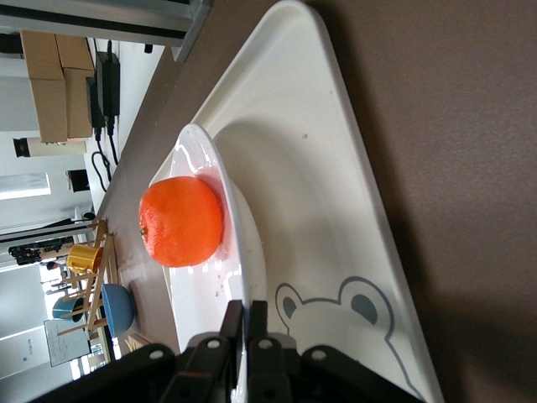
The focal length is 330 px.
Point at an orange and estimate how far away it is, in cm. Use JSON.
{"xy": [181, 222], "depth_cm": 21.3}
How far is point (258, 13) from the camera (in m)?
0.213
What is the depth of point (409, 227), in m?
0.144
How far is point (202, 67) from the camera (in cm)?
29.1
